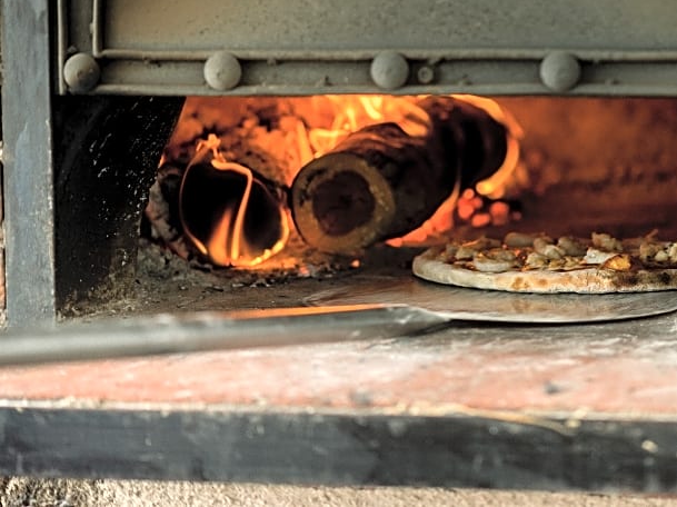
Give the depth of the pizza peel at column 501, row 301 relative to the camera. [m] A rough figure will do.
1.7 m.
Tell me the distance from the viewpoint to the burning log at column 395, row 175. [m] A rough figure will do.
2.0 m.
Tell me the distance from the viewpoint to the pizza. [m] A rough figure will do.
1.8 m.
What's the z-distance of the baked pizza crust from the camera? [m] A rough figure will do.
1.7 m.
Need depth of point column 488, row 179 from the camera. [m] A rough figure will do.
2.3 m.
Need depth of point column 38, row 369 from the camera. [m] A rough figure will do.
1.5 m.
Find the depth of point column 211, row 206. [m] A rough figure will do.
1.9 m.
